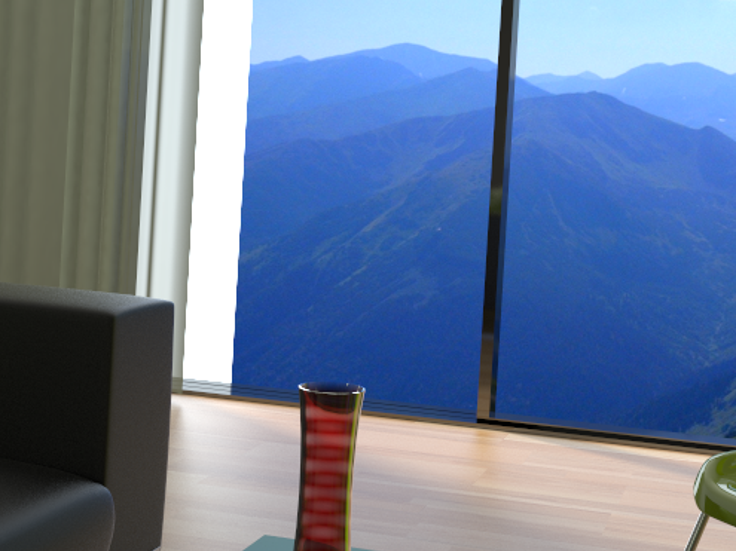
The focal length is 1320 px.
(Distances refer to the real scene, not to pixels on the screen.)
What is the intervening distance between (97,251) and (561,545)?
7.36ft

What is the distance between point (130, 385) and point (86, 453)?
0.14 meters

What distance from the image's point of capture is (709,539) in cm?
332

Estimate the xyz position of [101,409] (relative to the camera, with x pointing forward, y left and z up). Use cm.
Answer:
(229, 45, -23)

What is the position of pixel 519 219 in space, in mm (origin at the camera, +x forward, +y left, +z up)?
(10576, -1220, 456)

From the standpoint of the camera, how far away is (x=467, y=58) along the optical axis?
10.5 metres

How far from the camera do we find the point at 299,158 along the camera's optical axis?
34.5 ft

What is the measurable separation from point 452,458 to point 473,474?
0.64 feet

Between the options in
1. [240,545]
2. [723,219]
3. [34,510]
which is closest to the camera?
[34,510]

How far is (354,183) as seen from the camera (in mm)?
10621

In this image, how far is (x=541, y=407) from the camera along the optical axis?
10.7 m

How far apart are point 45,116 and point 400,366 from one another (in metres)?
6.34

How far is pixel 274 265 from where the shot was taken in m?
10.6

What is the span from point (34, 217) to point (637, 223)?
653cm

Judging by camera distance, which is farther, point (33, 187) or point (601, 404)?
point (601, 404)

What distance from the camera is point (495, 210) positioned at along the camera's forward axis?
4461 millimetres

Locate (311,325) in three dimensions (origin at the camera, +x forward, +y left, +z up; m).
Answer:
(10.69, 0.45, -0.40)

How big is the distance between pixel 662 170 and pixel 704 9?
4.26 ft

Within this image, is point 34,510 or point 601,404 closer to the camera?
point 34,510

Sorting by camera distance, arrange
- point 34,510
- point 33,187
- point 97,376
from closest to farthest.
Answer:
1. point 34,510
2. point 97,376
3. point 33,187

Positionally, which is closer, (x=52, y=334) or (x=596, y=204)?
(x=52, y=334)

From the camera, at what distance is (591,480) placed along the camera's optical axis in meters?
3.86

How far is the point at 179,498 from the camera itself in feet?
11.3
